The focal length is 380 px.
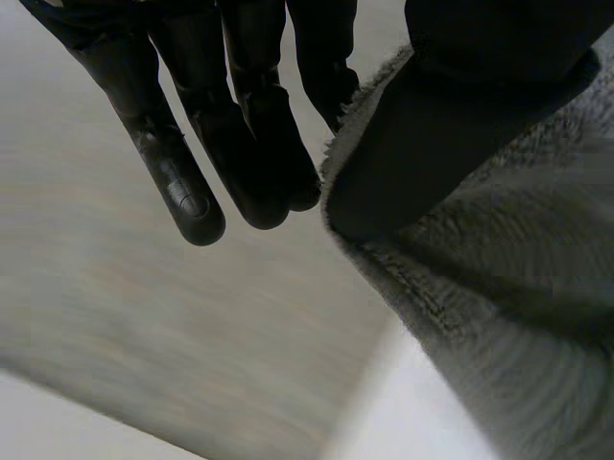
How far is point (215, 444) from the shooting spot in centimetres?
56.7

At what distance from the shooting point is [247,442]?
0.57 metres

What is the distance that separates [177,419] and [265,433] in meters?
0.14

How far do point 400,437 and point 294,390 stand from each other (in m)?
0.17

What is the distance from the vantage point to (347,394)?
23.39 inches

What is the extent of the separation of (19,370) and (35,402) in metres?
0.05

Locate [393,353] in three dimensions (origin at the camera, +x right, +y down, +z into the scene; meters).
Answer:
(0.138, 0.193, 0.602)

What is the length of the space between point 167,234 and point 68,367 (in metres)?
0.24

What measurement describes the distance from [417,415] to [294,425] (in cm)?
20.3

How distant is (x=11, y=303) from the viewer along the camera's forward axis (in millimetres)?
516

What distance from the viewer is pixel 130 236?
53.2 centimetres

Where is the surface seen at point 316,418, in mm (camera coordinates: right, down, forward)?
(13, 291, 588)

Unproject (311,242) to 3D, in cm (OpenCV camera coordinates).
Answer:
(0.5, 1.5, 57.3)

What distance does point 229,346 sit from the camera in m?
0.56

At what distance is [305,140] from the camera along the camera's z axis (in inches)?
22.29

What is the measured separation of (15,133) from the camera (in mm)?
501

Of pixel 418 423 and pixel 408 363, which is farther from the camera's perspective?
pixel 408 363

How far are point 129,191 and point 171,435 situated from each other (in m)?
0.37

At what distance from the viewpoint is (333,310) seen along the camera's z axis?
58.4 cm

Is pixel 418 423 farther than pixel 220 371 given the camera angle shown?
No
